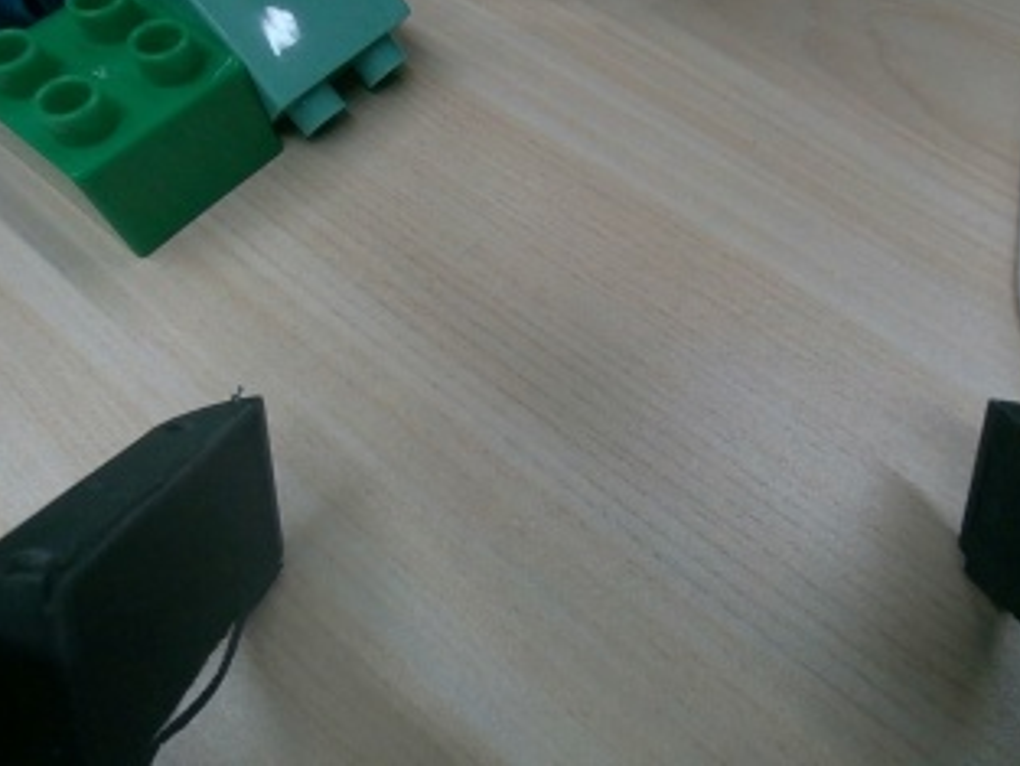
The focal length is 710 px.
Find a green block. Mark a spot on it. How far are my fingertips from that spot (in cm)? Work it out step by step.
Where the fingertips would meet: at (612, 415), depth ≈ 11.2 cm
Green block: at (109, 86), depth ≈ 11.0 cm
Forward = object depth - fingertip depth = 11.0 - 11.2 = -0.2 cm
Right of the fingertips ≈ -7.9 cm
Down from the fingertips ≈ -5.2 cm
Straight-line distance = √(forward² + right² + down²) = √((-0.2)² + (-7.9)² + (-5.2)²) = 9.5 cm
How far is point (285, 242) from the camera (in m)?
0.121
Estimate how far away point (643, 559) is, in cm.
9.6
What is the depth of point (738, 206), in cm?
12.4
